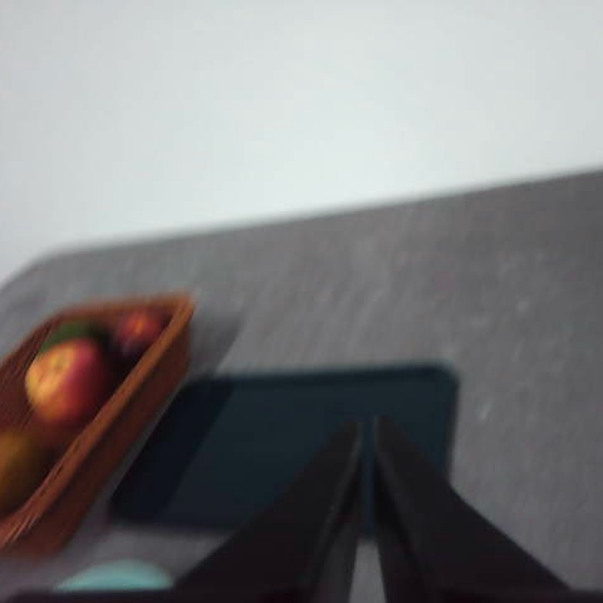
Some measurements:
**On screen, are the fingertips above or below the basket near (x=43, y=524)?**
above

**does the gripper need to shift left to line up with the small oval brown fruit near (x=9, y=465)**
yes

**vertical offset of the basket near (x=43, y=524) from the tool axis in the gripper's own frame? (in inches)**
8.7 in down

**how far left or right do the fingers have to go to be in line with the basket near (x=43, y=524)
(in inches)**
9.0 in left

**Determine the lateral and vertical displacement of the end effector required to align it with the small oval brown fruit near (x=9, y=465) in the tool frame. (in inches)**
11.2 in left, then 8.5 in down

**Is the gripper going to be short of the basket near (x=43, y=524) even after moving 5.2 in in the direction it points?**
yes

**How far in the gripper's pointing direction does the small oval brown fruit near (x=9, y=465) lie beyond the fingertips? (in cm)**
about 27.3 cm

